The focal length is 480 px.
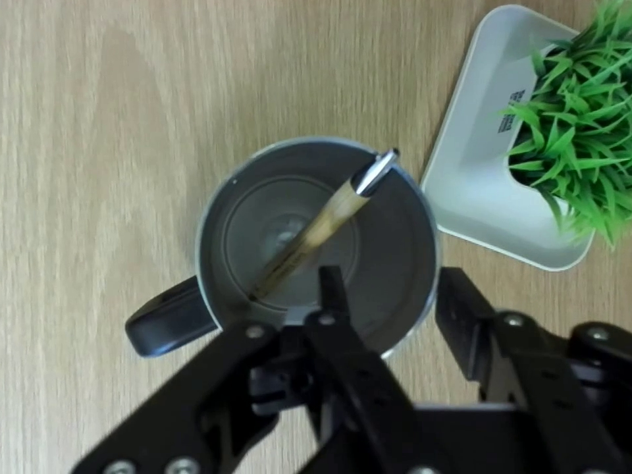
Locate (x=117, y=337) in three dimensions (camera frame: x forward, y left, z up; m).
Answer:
(0.259, 0.107, -0.054)

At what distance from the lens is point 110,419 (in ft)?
0.855

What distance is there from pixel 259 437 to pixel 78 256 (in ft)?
0.592

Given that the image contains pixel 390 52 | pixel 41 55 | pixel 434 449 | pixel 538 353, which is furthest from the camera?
pixel 390 52

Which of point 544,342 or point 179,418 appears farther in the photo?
point 544,342

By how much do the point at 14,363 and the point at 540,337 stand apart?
0.837 ft

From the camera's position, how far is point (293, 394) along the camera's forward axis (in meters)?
0.120

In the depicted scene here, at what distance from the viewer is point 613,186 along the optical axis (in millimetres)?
225

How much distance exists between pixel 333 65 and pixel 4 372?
242 millimetres

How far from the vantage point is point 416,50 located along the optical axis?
0.279m

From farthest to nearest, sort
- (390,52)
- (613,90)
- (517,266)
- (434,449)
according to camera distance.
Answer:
(517,266), (390,52), (613,90), (434,449)

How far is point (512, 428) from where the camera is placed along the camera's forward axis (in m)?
0.091

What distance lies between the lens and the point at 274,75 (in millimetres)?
266

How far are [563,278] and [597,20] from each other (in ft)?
0.493

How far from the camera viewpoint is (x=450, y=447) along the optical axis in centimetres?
8.4

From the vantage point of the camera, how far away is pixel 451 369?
295 millimetres

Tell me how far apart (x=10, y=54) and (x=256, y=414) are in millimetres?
232

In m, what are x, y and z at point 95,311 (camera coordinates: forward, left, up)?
(0.256, 0.118, -0.040)

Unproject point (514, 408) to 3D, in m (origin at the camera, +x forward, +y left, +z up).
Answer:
(0.097, -0.040, -0.034)

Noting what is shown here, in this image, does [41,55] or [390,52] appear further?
[390,52]

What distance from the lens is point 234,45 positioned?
26.1 cm

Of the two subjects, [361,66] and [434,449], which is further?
[361,66]

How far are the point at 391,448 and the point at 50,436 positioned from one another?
0.819 ft
